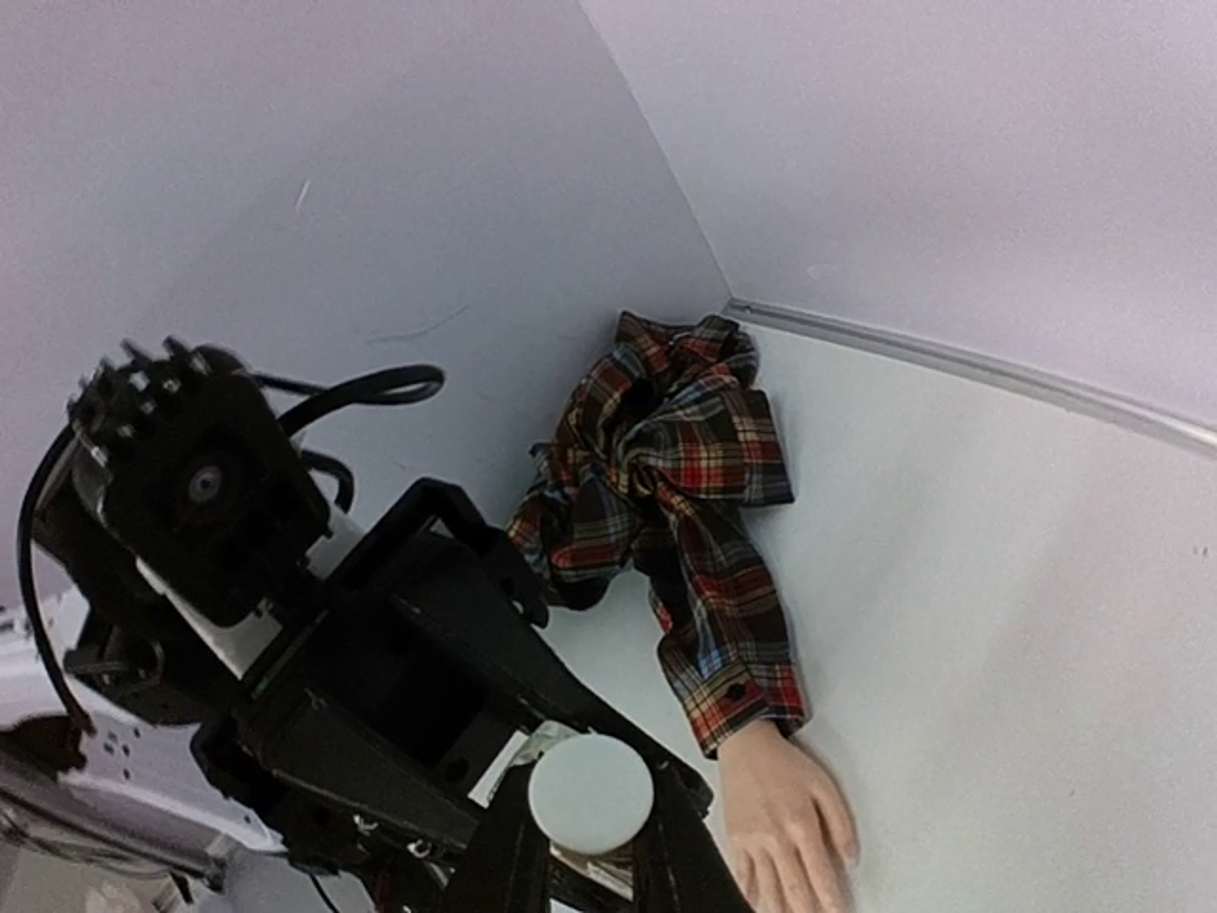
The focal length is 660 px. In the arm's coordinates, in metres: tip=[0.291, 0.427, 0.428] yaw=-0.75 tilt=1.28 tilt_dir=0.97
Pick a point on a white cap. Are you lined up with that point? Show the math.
White cap: pixel (594, 788)
Where the gripper would land if lowered straight down: (873, 904)
Gap right in the picture: about 0.005 m, ignoring height (the point only appears left of the landing spot because of the viewpoint)
Gap up in the picture: about -0.006 m, ignoring height (the point only appears above the landing spot because of the viewpoint)
Picture right, in the arm's axes = (cos(yaw), sin(yaw)) = (cos(-0.75), sin(-0.75)) = (0.732, -0.682)
Picture up, in the arm's axes = (-sin(yaw), cos(yaw)) = (0.682, 0.732)
Move = gap right * picture right + gap up * picture up = 0.005 * (0.732, -0.682) + (-0.006) * (0.682, 0.732) = (0.000, -0.008) m
Target = tip + move = (0.291, 0.427) + (0.000, -0.008) = (0.291, 0.419) m
Distance to move = sqrt(0.000^2 + (-0.008)^2) = 0.008 m
Lined up (within 0.02 m)? 0.008 < 0.02, so yes
